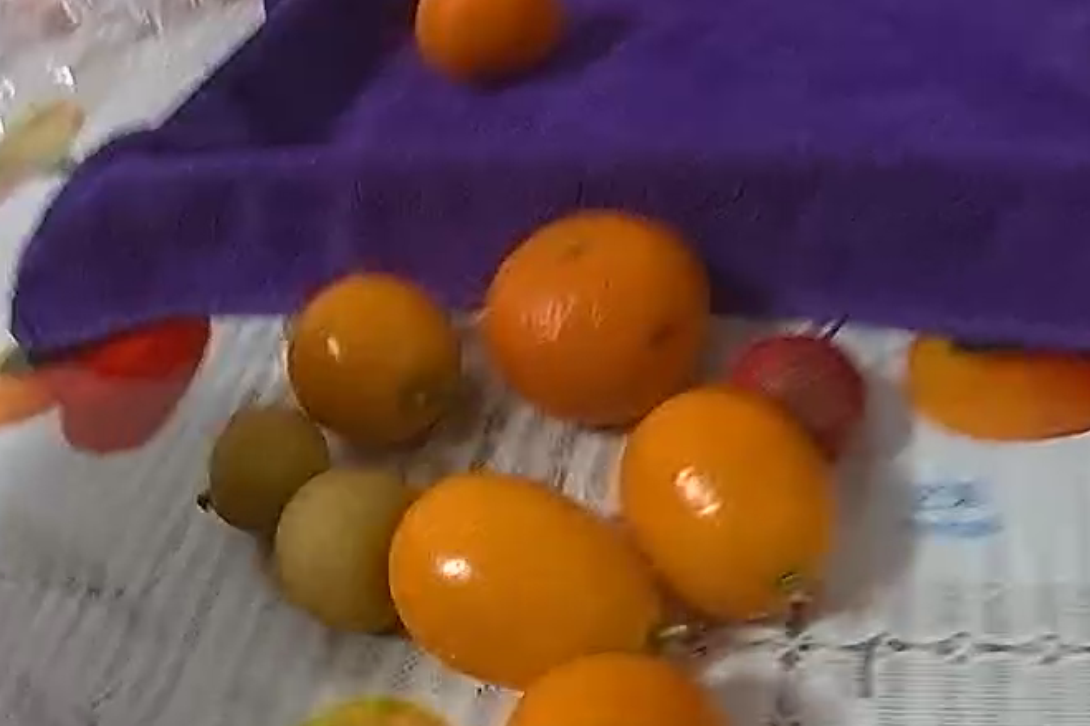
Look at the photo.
Query: From this vantage point, how far off is the red fruit @ (x=806, y=377), in centimetres?
Result: That's 16.6cm.
Query: Give me the width of the orange @ (x=594, y=324), please. Give it in centimetres.
Result: Close to 4.0cm.
Query: Estimate the real-world distance between the purple towel @ (x=860, y=71) and the orange @ (x=594, y=324). Give it in centimetres.
Result: Roughly 13.3cm.
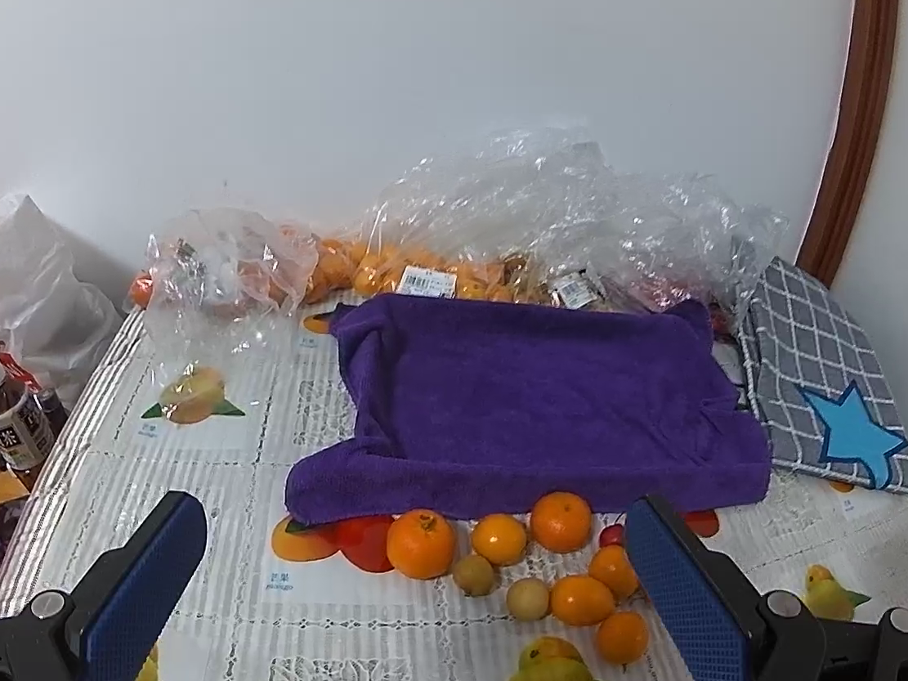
Query: From this vantage point, how far off is the white bag, in centimetres?
Result: That's 41.2cm.
Query: Give me the width of the large orange @ (x=422, y=540), please. Give it in centimetres.
Result: Close to 4.0cm.
Query: Estimate the real-world distance between the towel @ (x=485, y=407) and the white bag @ (x=8, y=289). Give it in centimetres.
Result: Roughly 51.6cm.
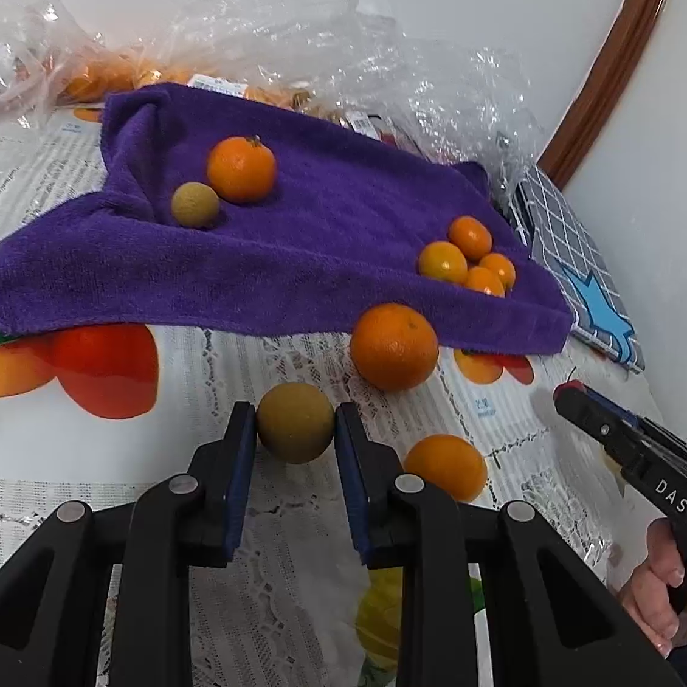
Query: From this vantage point, how far off is the small brown round fruit @ (x=294, y=413), in centimetres?
Result: That's 11.2cm.
Query: Give me the width of the big orange @ (x=392, y=342), please. Give it in centimetres.
Result: Close to 4.0cm.
Query: Estimate the real-world distance between the purple towel @ (x=368, y=186) and the small brown round fruit @ (x=294, y=413). Give it in centimetres.
Result: Roughly 25.7cm.
